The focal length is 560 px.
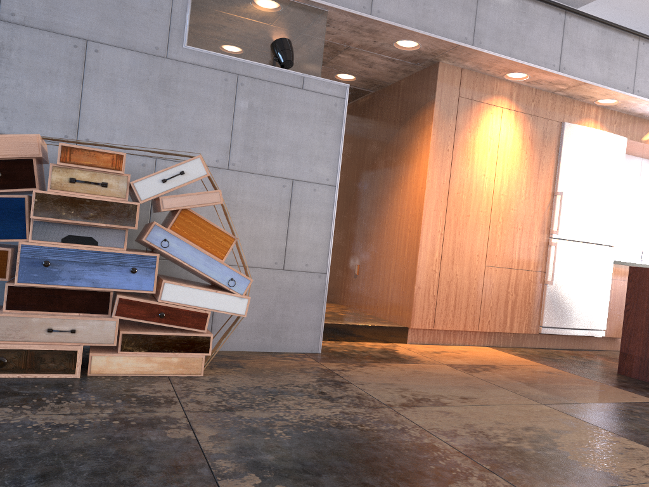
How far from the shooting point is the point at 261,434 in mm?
2441

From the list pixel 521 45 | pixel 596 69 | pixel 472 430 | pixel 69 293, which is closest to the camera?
pixel 472 430

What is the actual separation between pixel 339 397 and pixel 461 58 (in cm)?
348

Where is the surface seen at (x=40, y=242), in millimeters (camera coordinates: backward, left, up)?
(-3022, 1656, 71)

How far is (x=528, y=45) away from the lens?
5152 mm

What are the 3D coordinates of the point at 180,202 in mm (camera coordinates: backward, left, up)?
(-3220, 965, 305)

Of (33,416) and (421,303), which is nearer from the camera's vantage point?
(33,416)

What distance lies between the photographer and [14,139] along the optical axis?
2.93 meters

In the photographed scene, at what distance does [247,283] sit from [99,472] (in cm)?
167

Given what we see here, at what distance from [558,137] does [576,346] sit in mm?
2330

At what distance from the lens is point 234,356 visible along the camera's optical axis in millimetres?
4008

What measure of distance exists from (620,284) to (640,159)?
6.17 feet

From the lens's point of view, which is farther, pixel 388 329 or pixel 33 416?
pixel 388 329

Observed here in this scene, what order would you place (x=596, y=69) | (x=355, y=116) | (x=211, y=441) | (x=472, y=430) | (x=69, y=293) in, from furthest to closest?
1. (x=355, y=116)
2. (x=596, y=69)
3. (x=69, y=293)
4. (x=472, y=430)
5. (x=211, y=441)

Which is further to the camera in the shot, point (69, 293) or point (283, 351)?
point (283, 351)

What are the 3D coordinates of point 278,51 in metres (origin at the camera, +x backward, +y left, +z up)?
(-4.23, 0.53, 1.54)

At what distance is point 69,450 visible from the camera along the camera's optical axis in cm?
206

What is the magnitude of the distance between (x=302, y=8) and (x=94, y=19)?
1.52m

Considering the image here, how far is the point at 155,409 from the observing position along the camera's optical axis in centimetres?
262

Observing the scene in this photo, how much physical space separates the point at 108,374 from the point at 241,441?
3.94 ft

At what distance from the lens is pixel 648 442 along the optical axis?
2.95m

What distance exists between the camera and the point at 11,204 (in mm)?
2968

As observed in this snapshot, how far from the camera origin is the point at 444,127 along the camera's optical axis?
5.40 m
